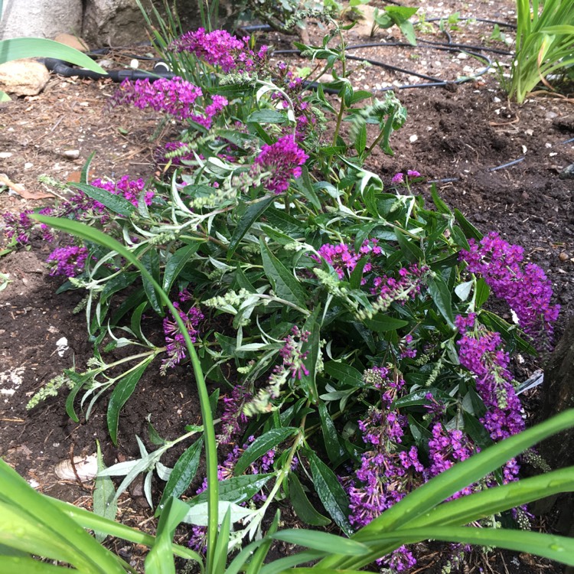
<question>Measure how far the spot at (358, 402) and the green leaf at (103, 496) are from each other.
(a) 11 cm
(b) 18 cm
(c) 48 cm
(d) 29 cm</question>
<answer>(d)</answer>
<question>Range to the purple flower spike at (281, 163)?
(a) 20 cm
(b) 11 cm
(c) 74 cm
(d) 39 cm</question>
<answer>(c)</answer>
<question>Where along the depth axis is the green leaf at (103, 496), counting from the camera?
(a) 79 cm
(b) 138 cm
(c) 239 cm</question>
<answer>(a)</answer>
<question>does the spot at (492, 348) exceed 40 cm in distance from the camera
(a) No
(b) Yes</question>
<answer>(b)</answer>
<question>Which of the spot at (19, 490) and the purple flower cluster at (490, 377) is at the front, depth-wise?
(a) the spot at (19, 490)
(b) the purple flower cluster at (490, 377)</question>
<answer>(a)</answer>
